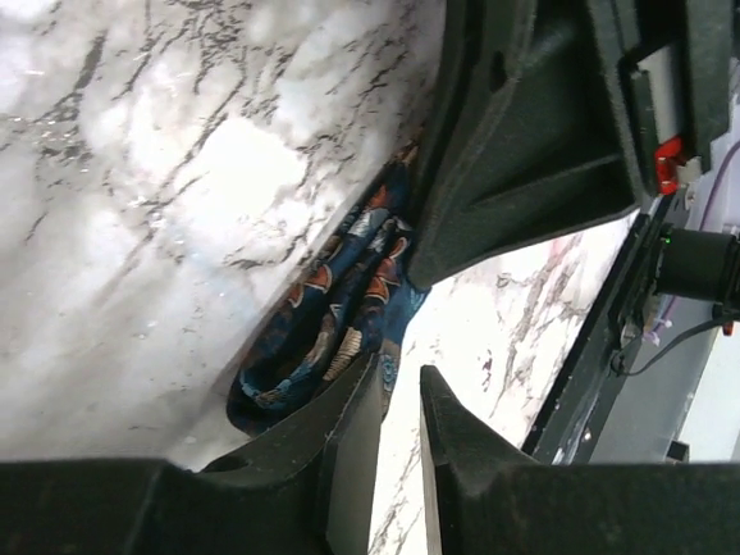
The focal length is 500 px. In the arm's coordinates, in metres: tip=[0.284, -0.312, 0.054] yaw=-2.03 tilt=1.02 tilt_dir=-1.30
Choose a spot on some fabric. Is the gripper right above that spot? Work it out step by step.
Fabric: at (351, 310)
Going straight down, the gripper lands at: (312, 351)
Offset right in the picture ~ 0.005 m
Offset up in the picture ~ 0.016 m
Picture right, in the arm's axes = (cos(yaw), sin(yaw)) = (cos(-2.03), sin(-2.03)) = (-0.443, -0.896)
Picture up, in the arm's axes = (-sin(yaw), cos(yaw)) = (0.896, -0.443)
Move = offset right * picture right + offset up * picture up = 0.005 * (-0.443, -0.896) + 0.016 * (0.896, -0.443) = (0.012, -0.012) m
Goal = tip + move = (0.284, -0.312) + (0.012, -0.012) = (0.296, -0.324) m
Length of the move = sqrt(0.012**2 + (-0.012)**2) = 0.017 m
Lined up (within 0.02 m)? 0.017 < 0.02, so yes
